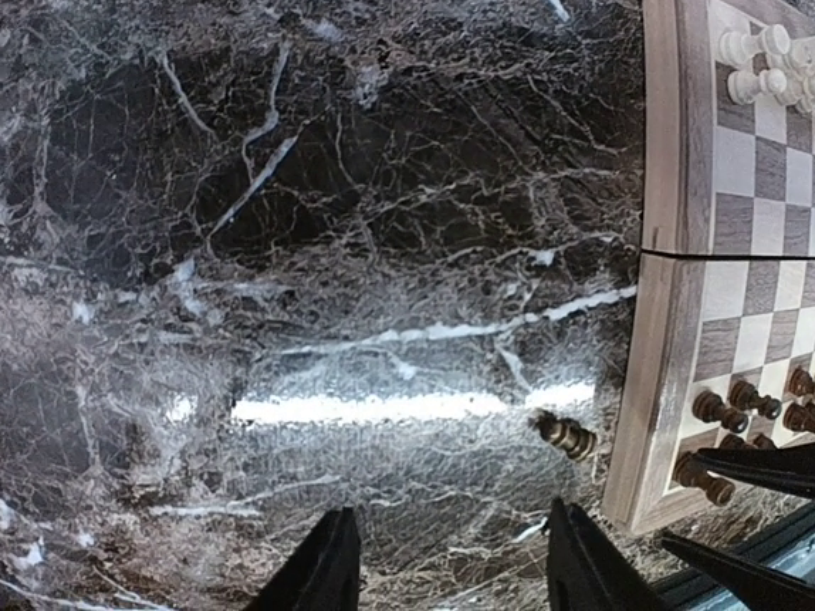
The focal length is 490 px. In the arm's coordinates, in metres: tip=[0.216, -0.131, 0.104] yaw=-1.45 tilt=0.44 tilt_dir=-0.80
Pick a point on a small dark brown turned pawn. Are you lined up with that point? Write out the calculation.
Small dark brown turned pawn: at (707, 408)
Going straight down, the gripper lands at: (364, 380)
Gap right in the picture ≈ 0.149 m
Gap up in the picture ≈ -0.030 m
Picture right, in the arm's axes = (cos(yaw), sin(yaw)) = (cos(-1.45), sin(-1.45)) = (0.121, -0.993)
Picture up, in the arm's axes = (-sin(yaw), cos(yaw)) = (0.993, 0.121)
Move = gap right × picture right + gap up × picture up = 0.149 × (0.121, -0.993) + (-0.030) × (0.993, 0.121) = (-0.012, -0.152) m
New position = tip + move = (0.216, -0.131) + (-0.012, -0.152) = (0.204, -0.283) m
Distance to move = √((-0.012)² + (-0.152)²) = 0.152 m
Lined up (within 0.02 m)? 0.152 ≥ 0.02, so no
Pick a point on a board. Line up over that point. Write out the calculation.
Board: at (771, 219)
Going straight down, the gripper lands at: (364, 380)
Gap right in the picture ≈ 0.196 m
Gap up in the picture ≈ 0.058 m
Picture right, in the arm's axes = (cos(yaw), sin(yaw)) = (cos(-1.45), sin(-1.45)) = (0.121, -0.993)
Picture up, in the arm's axes = (-sin(yaw), cos(yaw)) = (0.993, 0.121)
Move = gap right × picture right + gap up × picture up = 0.196 × (0.121, -0.993) + 0.058 × (0.993, 0.121) = (0.081, -0.188) m
New position = tip + move = (0.216, -0.131) + (0.081, -0.188) = (0.297, -0.319) m
Distance to move = √(0.081² + (-0.188)²) = 0.205 m
Lined up to begin with (within 0.02 m)? 0.205 ≥ 0.02, so no
